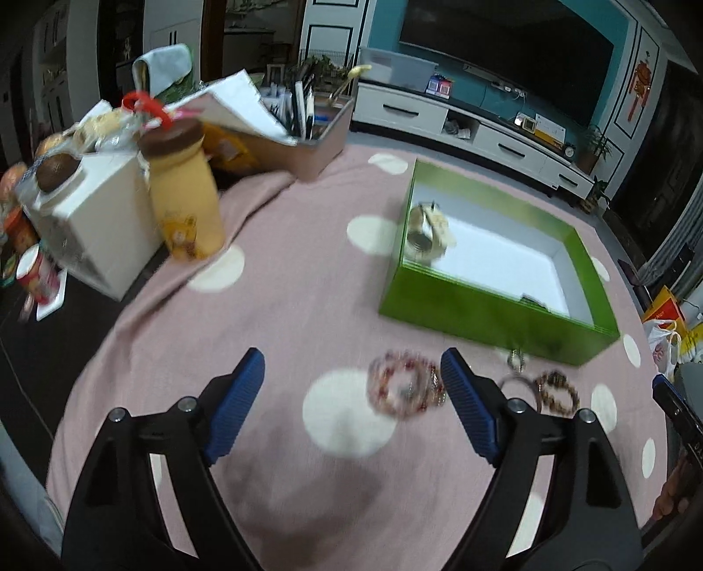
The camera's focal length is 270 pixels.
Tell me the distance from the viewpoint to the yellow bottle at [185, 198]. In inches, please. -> 7.9 inches.
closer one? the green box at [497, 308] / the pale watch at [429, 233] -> The green box.
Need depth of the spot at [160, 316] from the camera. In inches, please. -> 8.0 inches.
